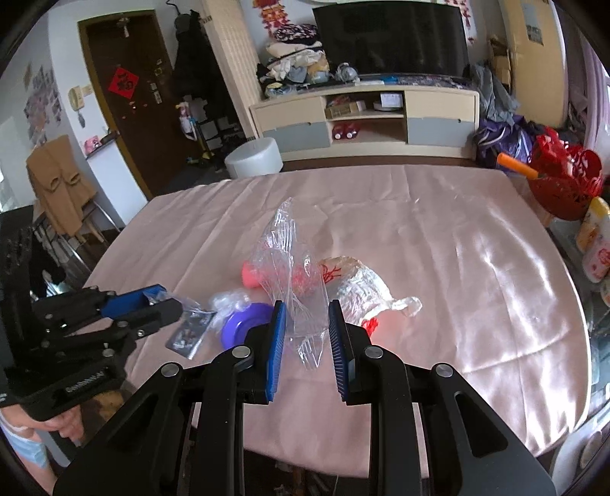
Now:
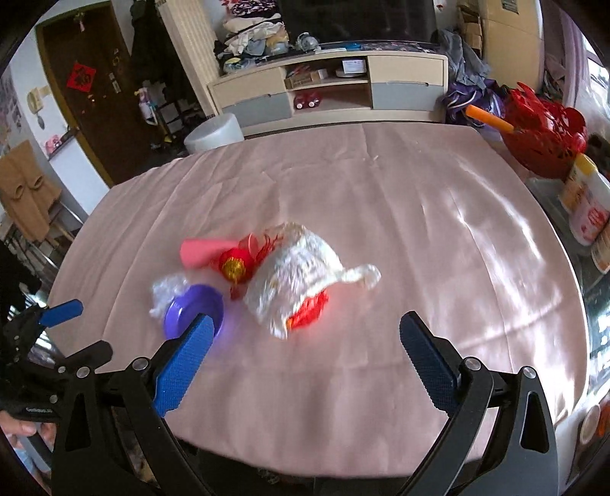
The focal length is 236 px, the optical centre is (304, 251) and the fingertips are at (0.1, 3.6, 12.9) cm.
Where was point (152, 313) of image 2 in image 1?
[210, 325]
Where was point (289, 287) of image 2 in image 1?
[350, 311]
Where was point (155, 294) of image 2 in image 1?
[216, 307]
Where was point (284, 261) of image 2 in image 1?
[345, 289]
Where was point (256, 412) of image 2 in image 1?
[306, 418]
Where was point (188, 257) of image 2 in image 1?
[249, 277]
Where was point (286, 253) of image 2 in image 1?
[347, 283]
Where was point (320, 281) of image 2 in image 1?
[375, 308]
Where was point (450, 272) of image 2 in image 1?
[476, 306]
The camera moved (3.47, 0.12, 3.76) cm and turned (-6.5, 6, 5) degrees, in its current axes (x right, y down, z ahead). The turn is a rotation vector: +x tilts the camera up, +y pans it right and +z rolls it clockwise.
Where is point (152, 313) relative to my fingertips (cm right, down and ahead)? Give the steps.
Match in image 1: (210, 325)
Lens distortion: too large to triangulate
Depth ≈ 21.8 cm
Right of the camera ≈ -17.1 cm
Down from the camera ≈ 7.0 cm
Offset = (right, down, depth) - fingertips = (-17.1, 7.0, 21.8) - (0.1, 3.6, 12.9) = (-17.2, 3.4, 8.9) cm
Between the fingers? no
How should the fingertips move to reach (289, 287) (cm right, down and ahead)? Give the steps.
Match in image 1: (350, 311)
Lens distortion: small
Without the rotation = (350, 311) rotated by (6.5, -6, -5) degrees = (328, 280)
Shift in x = 328 - 289 = 39 px
Pixels from centre = 328 - 304 = 24 px
Depth = (focal length × move right - pixels from centre × move ahead) / shift = (236 × 3.47 - 24 × 3.76) / 39 = (818.92 - 90.24) / 39 = 728.68 / 39 = 18.7 cm
Right of the camera = (x - centre x) × depth / focal length = (289 - 304) × 18.7 / 236 = -1.2 cm
Down from the camera = (y - centre y) × depth / focal length = (287 - 251) × 18.7 / 236 = 2.9 cm
Offset = (right, down, depth) - fingertips = (-1.2, 2.9, 18.7) - (0.1, 3.6, 12.9) = (-1.3, -0.7, 5.8) cm
Between the fingers? no
